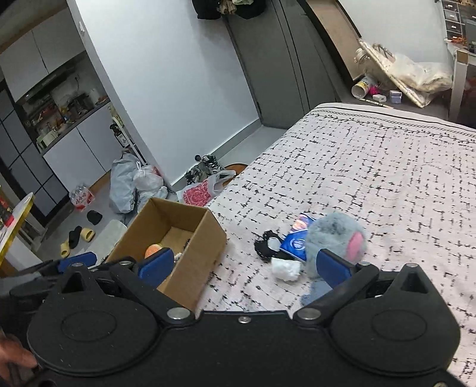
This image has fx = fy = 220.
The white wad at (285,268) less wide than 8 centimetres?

Yep.

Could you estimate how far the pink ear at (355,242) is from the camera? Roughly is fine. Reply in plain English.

I'd say 27 centimetres.

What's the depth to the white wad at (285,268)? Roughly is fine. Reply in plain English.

Around 30 centimetres.

